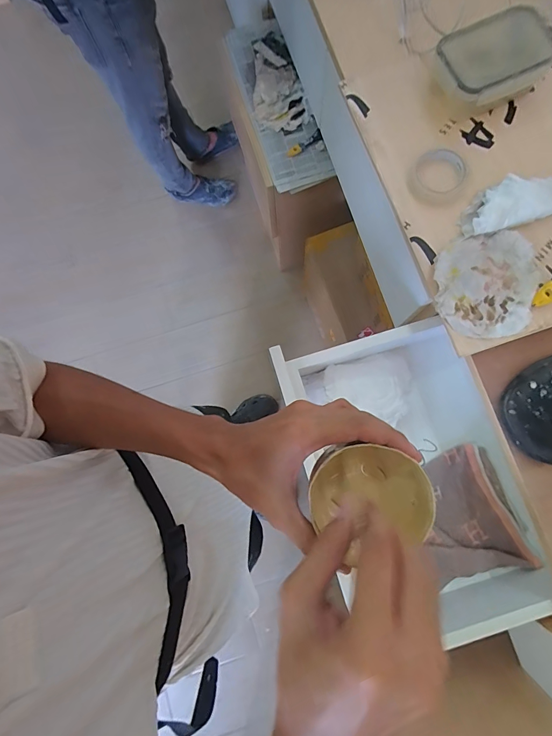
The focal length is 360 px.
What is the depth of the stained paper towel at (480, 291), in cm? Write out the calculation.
Edges: (487, 234), (487, 339)
True span: about 16.5 cm
Span in pixels = 339 - 234 = 105 px
Distance from the camera = focal length * true span / span in pixels = 360 * 16.5 / 105 = 56.6 cm
